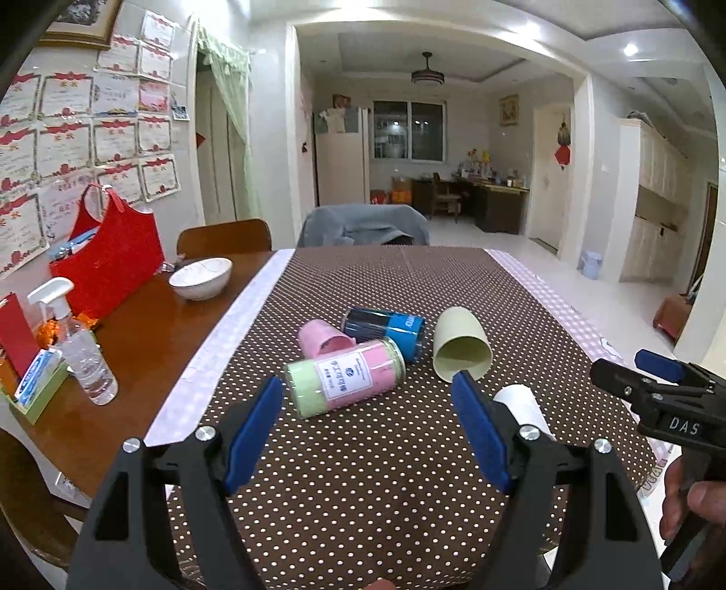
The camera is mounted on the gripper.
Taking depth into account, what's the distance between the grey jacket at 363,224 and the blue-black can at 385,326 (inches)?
approx 30.3 inches

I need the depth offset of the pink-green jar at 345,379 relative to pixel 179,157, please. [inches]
Something like -30.2 inches.

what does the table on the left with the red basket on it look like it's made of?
it looks like it's made of polished brown wood.

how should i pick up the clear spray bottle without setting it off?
grip the body, avoid the trigger

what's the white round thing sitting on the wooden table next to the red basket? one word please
bowl

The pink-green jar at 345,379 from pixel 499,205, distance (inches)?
The distance is about 159.5 inches.

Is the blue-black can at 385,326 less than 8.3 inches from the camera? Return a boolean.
False

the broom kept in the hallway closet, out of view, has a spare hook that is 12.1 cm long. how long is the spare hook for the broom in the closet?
the spare hook is 12.1 cm long.

